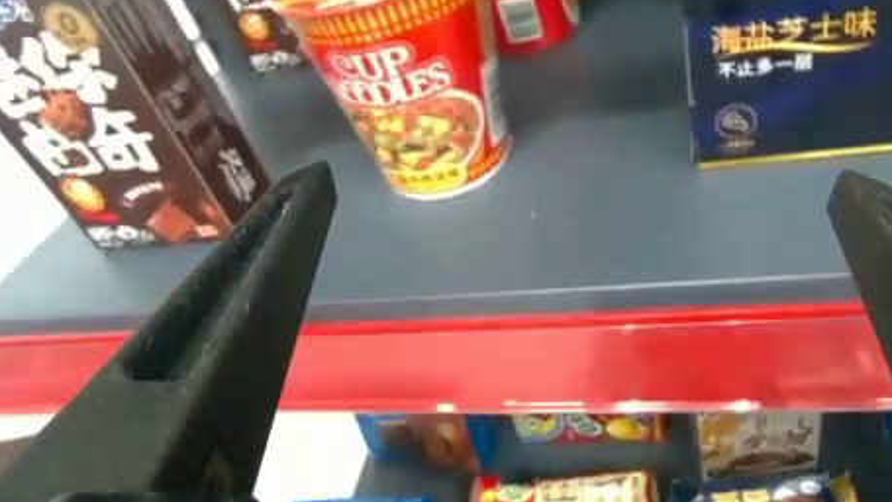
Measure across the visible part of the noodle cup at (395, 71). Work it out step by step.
Physical span ≈ 8.1 cm
Edge pixels: (341, 108), (492, 9)
Apparent span = sqrt((492 - 341)^2 + (108 - 9)^2) = 181 px
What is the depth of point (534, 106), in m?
0.365
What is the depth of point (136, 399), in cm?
7.4
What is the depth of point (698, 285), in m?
0.239
